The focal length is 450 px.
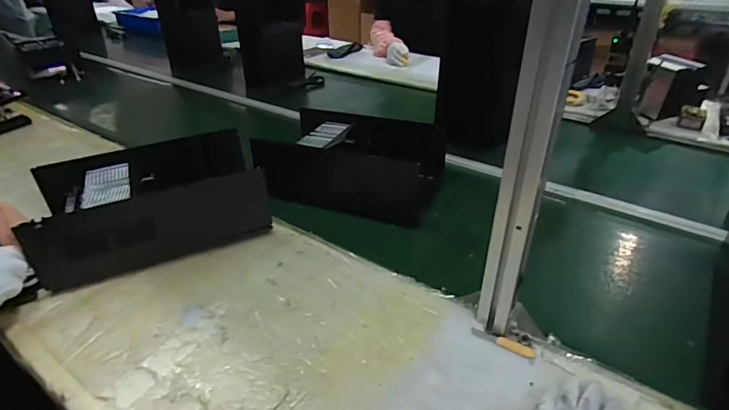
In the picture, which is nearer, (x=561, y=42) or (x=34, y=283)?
(x=561, y=42)

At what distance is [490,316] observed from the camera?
58.9 cm

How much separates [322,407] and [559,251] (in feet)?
2.221

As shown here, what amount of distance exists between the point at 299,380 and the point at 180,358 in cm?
16.3

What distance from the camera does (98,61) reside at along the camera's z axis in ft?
5.715

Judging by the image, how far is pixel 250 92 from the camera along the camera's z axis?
163.0 cm

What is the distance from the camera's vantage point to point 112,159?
77.4 centimetres

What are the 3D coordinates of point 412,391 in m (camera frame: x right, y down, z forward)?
(0.058, 0.224, 0.538)

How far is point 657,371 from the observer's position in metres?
0.865

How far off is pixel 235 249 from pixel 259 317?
0.598 feet

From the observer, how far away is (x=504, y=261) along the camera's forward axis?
1.765ft

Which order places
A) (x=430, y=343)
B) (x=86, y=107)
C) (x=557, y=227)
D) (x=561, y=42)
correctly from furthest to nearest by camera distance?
(x=86, y=107) > (x=557, y=227) > (x=430, y=343) > (x=561, y=42)

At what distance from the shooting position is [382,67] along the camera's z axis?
176.6cm

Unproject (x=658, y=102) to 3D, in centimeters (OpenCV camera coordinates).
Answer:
(79.4, -27.6, 120.7)

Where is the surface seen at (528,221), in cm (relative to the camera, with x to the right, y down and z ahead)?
(18.3, 1.8, 49.7)

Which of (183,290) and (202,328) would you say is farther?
(183,290)

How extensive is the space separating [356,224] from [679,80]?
976 mm

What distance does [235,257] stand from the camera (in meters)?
0.762

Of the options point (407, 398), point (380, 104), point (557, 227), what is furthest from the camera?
point (380, 104)

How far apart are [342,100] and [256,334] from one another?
1.171 m

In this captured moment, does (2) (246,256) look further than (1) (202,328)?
Yes

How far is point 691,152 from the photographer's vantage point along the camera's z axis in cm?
110.7

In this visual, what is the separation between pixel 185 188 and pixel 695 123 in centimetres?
124.9
